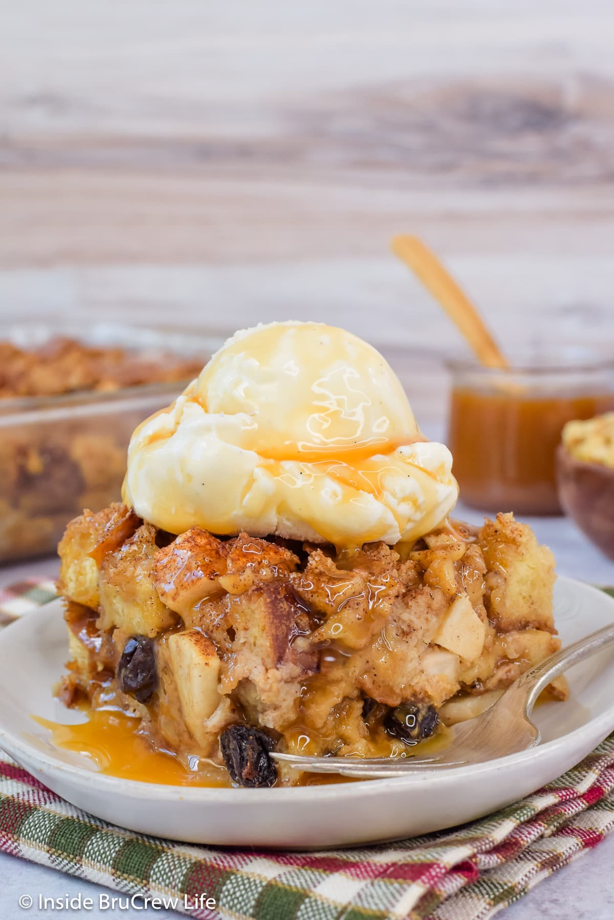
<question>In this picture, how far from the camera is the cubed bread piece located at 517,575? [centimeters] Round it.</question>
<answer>I'd say 28cm.</answer>
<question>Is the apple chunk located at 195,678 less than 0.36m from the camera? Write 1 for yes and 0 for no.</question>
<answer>1</answer>
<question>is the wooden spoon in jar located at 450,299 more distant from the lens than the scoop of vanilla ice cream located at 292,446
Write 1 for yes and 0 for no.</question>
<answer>1</answer>
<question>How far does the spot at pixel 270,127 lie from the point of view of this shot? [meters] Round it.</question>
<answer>Looks like 0.59m.</answer>
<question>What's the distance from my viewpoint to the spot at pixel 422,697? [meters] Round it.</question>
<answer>About 0.26m from the camera.</answer>
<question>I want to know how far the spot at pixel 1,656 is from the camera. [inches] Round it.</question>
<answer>It's about 11in away.</answer>
